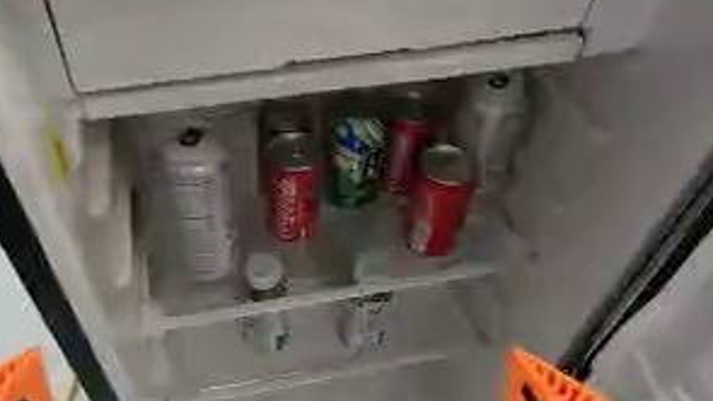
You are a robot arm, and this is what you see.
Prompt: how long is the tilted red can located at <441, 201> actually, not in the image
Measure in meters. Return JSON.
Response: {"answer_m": 0.108}

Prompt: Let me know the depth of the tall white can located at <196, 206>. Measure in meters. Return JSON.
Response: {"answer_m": 0.479}

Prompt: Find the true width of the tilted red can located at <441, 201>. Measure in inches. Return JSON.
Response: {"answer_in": 2.0}

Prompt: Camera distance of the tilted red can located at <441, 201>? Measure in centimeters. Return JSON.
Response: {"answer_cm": 52.4}

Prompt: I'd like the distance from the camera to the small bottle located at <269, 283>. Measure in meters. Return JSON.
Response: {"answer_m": 0.605}

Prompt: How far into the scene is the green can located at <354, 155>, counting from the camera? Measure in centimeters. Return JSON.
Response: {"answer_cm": 56.0}

